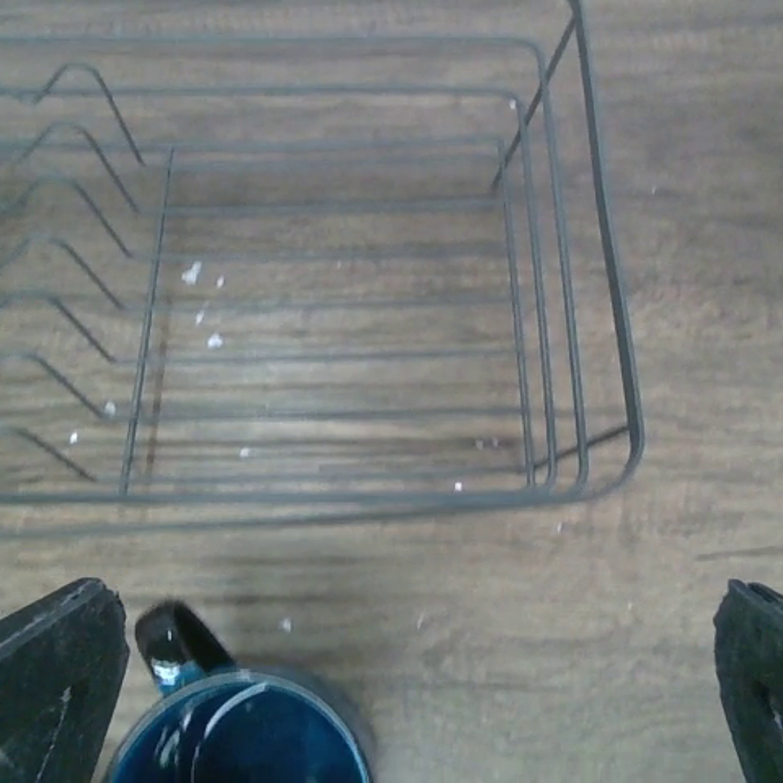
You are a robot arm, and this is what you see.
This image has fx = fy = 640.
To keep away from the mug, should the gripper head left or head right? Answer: right
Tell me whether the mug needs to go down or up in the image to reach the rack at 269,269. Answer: up
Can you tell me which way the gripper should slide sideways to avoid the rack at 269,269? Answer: right
